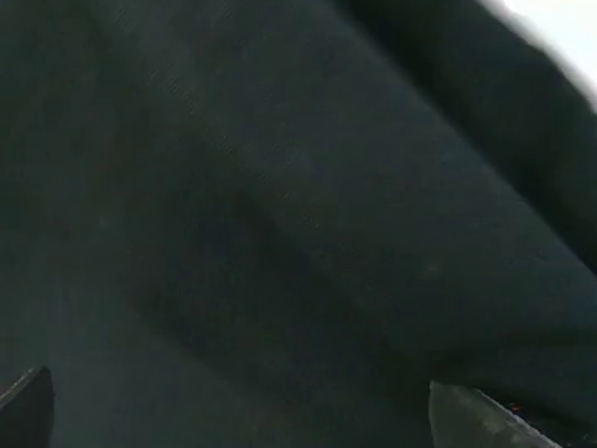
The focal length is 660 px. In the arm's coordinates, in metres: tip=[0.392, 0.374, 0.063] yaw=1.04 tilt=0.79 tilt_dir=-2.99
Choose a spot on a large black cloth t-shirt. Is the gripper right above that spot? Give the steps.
Large black cloth t-shirt: pixel (226, 163)
Spot straight below the gripper: (289, 355)
Error right in the picture ≈ -0.015 m
Error up in the picture ≈ 0.048 m
Picture right, in the arm's axes = (cos(yaw), sin(yaw)) = (cos(1.04), sin(1.04)) = (0.506, 0.862)
Picture up, in the arm's axes = (-sin(yaw), cos(yaw)) = (-0.862, 0.506)
Move = error right · picture right + error up · picture up = -0.015 · (0.506, 0.862) + 0.048 · (-0.862, 0.506) = (-0.049, 0.011) m
Goal = tip + move = (0.392, 0.374) + (-0.049, 0.011) = (0.343, 0.385) m
Length of the move = √((-0.049)² + 0.011²) = 0.050 m
Lined up (within 0.02 m)? 0.050 ≥ 0.02, so no
